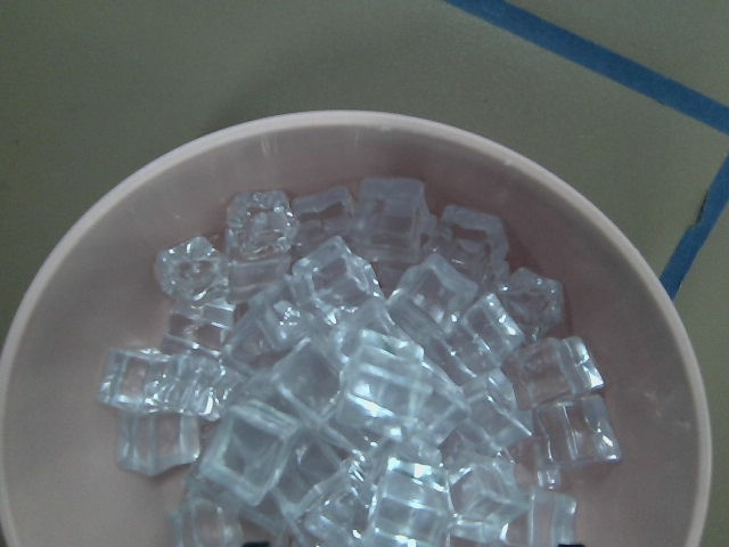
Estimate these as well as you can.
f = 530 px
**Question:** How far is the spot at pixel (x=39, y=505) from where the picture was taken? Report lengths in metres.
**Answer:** 0.163 m

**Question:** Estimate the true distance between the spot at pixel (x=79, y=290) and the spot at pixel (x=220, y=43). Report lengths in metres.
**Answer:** 0.125 m

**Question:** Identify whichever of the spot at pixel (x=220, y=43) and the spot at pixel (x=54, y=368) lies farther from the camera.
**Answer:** the spot at pixel (x=220, y=43)

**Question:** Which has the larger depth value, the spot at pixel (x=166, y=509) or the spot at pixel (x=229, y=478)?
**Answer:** the spot at pixel (x=166, y=509)

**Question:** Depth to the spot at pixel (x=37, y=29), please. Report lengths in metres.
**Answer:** 0.226 m

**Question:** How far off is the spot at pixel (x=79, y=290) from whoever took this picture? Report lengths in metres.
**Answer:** 0.155 m

